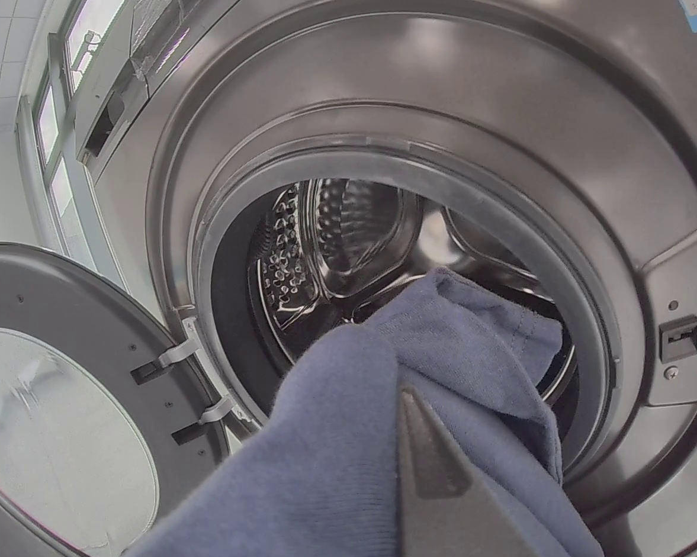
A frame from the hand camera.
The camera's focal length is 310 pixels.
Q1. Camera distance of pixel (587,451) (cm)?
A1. 15.4 cm

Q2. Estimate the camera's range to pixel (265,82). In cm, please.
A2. 15.3 cm

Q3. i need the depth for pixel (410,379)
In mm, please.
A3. 95 mm

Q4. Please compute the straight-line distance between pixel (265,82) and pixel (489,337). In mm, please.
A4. 173 mm

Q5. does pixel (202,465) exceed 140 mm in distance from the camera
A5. Yes

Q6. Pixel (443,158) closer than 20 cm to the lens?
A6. Yes

